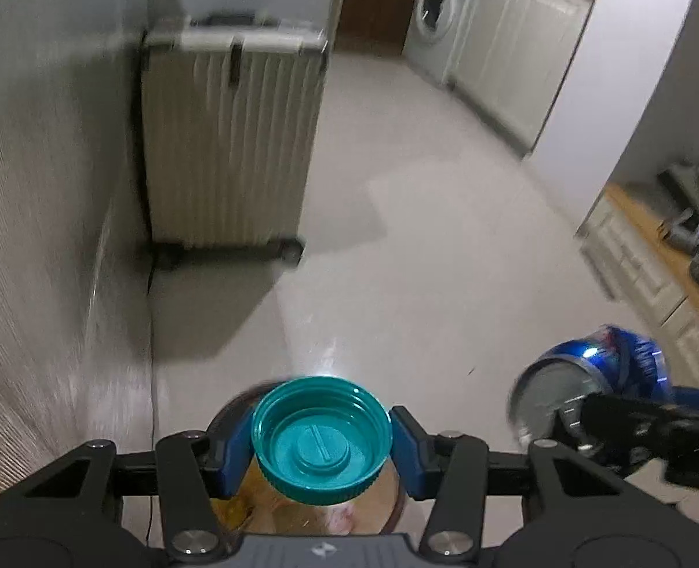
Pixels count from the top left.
- the surface at <549, 345> distance to camera: 107.0 cm
- Euclidean the surface at <134, 158>–the surface at <546, 67>: 168.1 cm
- depth order the surface at <580, 197> vs the surface at <278, 171> - farther: the surface at <580, 197>
- point-to-point distance the surface at <443, 77>–the surface at <549, 345>: 190.3 cm
